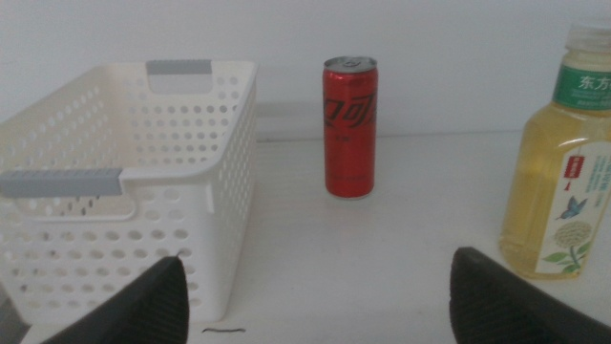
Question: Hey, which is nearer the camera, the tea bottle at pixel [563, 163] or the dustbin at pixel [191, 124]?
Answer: That would be the tea bottle.

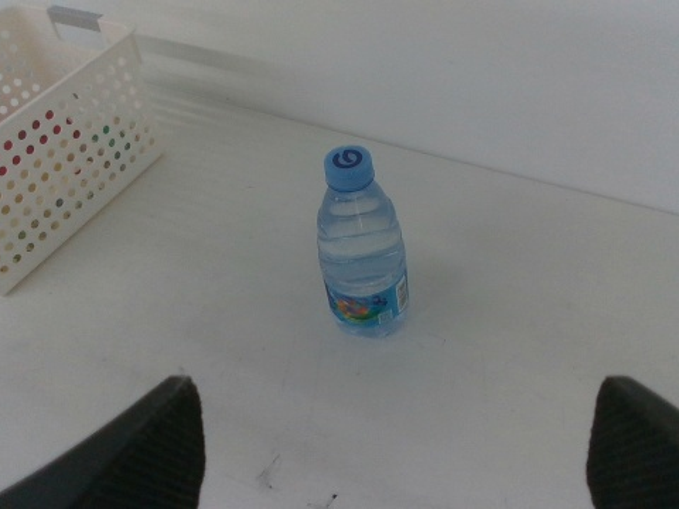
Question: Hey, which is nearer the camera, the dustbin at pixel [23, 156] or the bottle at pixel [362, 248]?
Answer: That would be the bottle.

